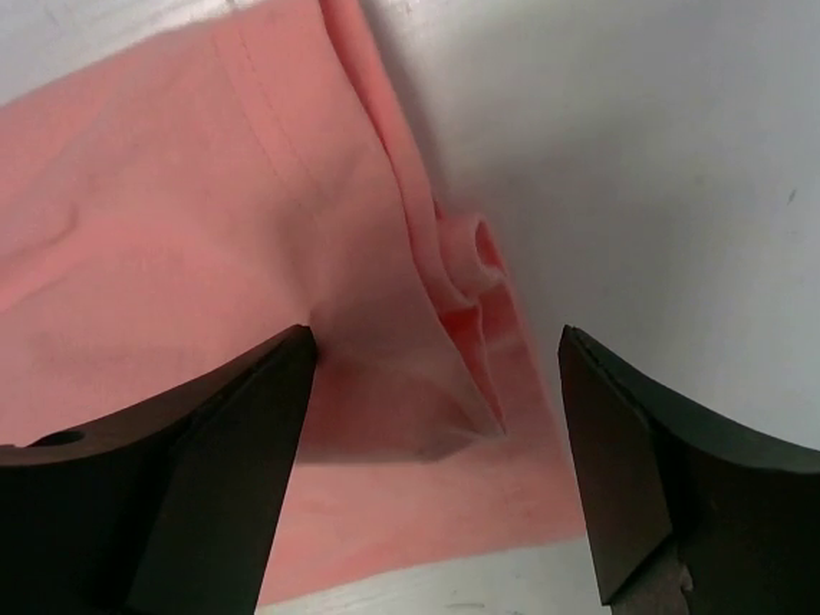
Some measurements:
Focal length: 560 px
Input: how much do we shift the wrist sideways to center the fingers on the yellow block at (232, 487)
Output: No yellow block in view
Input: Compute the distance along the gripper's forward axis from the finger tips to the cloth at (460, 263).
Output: 11 mm
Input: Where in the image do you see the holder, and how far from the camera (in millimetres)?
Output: Not in view
